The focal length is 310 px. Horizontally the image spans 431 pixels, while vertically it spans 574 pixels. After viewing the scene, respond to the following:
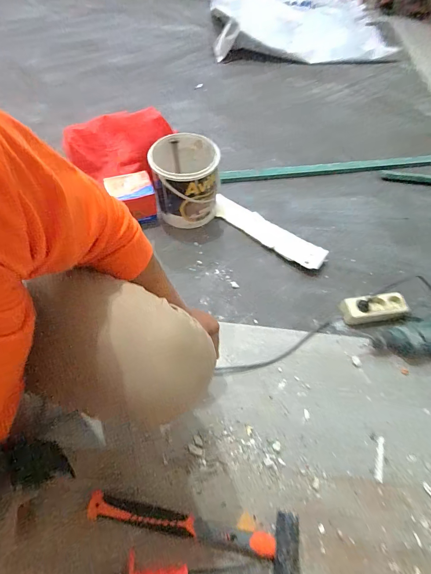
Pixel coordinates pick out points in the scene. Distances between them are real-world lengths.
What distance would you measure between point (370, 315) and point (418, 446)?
289 millimetres

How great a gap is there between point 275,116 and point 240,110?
16.1cm

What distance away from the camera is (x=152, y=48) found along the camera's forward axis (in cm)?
155.8

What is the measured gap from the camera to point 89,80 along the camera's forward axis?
1.355 meters

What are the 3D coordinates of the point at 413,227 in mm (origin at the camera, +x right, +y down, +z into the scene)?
(635, -189, 994)

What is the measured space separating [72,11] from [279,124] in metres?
1.433

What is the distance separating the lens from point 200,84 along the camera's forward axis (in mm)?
1374

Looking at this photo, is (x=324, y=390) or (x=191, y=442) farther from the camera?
(x=324, y=390)

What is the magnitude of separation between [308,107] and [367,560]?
5.055 ft

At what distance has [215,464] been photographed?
0.600m

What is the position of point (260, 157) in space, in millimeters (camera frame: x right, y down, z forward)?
(168, -485, 1159)

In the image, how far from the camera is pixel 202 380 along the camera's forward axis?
0.342m

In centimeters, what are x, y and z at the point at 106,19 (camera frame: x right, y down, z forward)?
(-60.0, -147.0, 170.4)

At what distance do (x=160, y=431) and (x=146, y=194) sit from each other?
590 mm

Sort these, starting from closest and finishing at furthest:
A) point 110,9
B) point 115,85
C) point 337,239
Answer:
point 337,239 → point 115,85 → point 110,9

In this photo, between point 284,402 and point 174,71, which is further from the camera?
point 174,71

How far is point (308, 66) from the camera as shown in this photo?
1.538 m

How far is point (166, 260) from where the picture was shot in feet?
2.824

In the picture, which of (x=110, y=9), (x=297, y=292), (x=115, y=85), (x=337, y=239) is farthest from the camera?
(x=110, y=9)

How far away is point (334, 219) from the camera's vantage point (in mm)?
981

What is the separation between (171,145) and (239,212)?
0.272 meters

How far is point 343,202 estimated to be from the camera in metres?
1.023

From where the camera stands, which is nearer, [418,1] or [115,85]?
[115,85]
